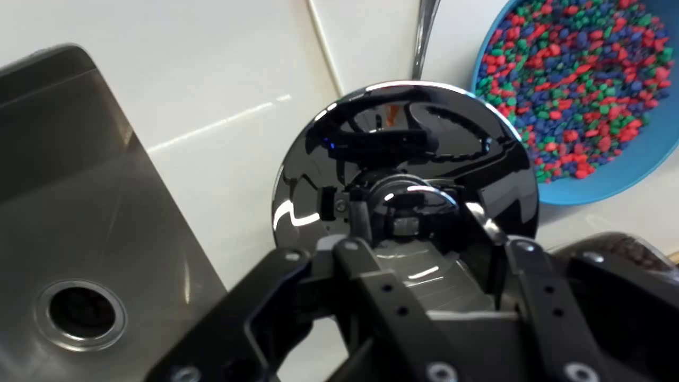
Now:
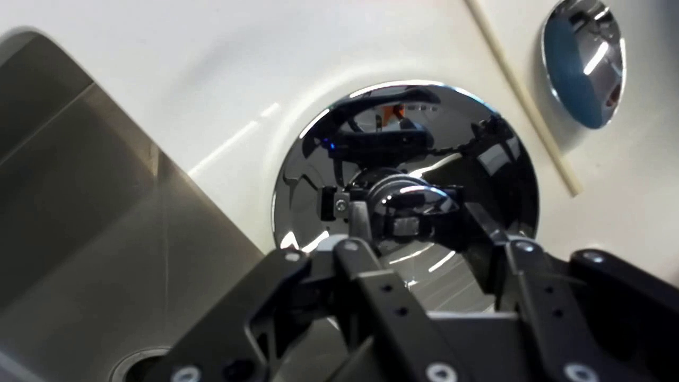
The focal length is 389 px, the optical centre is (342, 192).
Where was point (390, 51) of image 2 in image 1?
[292, 117]
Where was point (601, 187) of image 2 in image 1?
hidden
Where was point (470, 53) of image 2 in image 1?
hidden
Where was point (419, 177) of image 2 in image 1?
moved
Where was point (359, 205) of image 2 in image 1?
moved
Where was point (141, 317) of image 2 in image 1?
[79, 254]
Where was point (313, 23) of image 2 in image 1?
[250, 89]
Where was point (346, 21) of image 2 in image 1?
[269, 94]
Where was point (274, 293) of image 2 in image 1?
on the gripper
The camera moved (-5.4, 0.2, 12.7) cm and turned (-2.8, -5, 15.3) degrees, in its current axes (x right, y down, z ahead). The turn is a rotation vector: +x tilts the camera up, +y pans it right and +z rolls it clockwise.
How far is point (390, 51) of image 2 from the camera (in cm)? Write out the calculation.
Match in image 1: (292, 117)
Lens distortion: small
With the camera's turn undone = (292, 117) rotated by (2.8, 5, -15.3) degrees = (305, 110)
Shift in x = 305 - 390 = -85 px
Pixels from centre = 305 - 342 = -37 px
Depth = (focal length * move right - pixels from centre * move ahead) / shift = (389 * (-5.4) - (-37) * 12.7) / (-85) = (-2100.6 - (-469.9)) / (-85) = -1630.7 / (-85) = 19.2 cm
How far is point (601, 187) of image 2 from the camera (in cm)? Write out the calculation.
Match in image 1: hidden, so can't triangulate
Depth ≈ 23.1 cm
